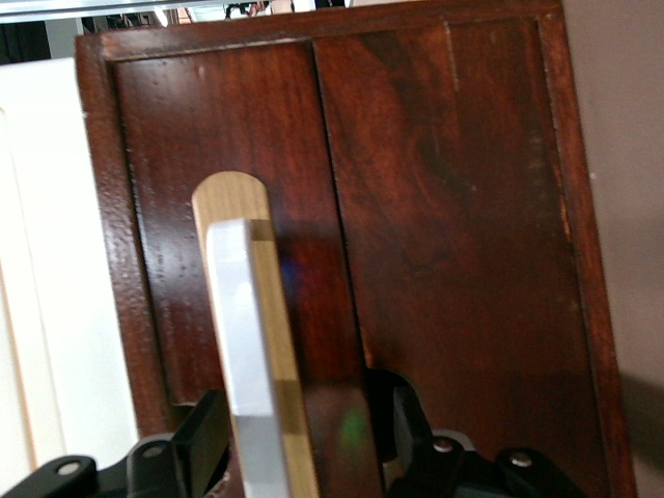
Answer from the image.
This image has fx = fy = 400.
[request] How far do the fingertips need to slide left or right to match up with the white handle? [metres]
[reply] 0.02 m left to line up with the white handle.
